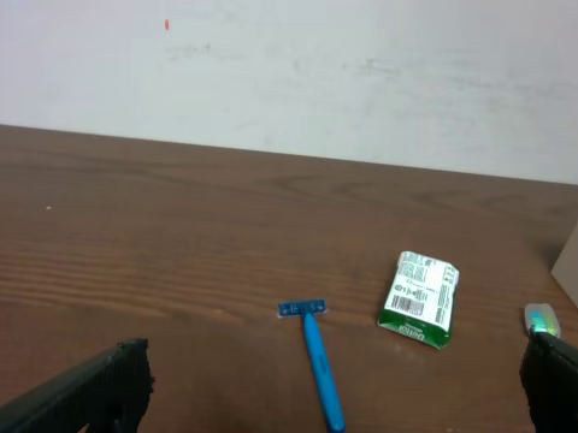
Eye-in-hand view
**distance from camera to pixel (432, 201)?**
It's 52.0 centimetres away.

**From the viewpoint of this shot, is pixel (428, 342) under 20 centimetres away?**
no

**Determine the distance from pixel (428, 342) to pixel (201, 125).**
My estimate is 46.1 centimetres.

